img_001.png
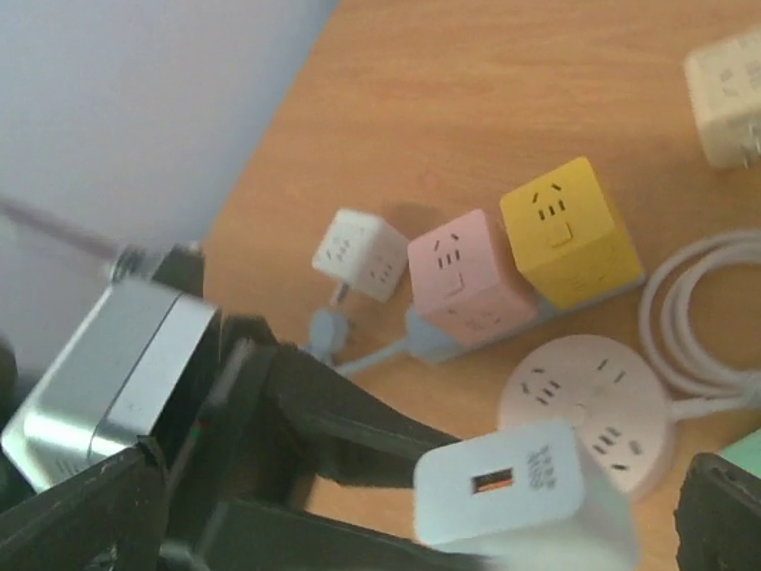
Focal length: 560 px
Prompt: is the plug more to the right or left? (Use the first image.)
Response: right

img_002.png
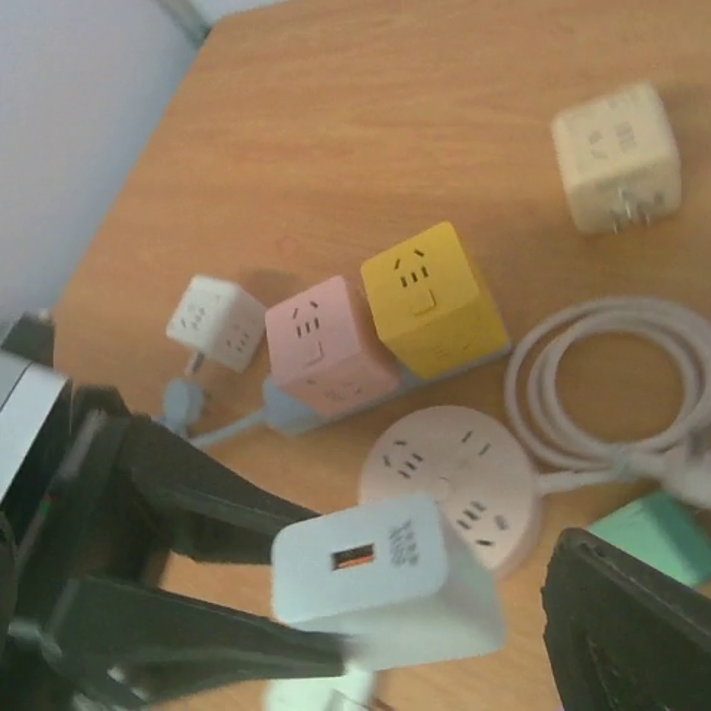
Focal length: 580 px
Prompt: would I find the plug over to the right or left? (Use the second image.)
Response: right

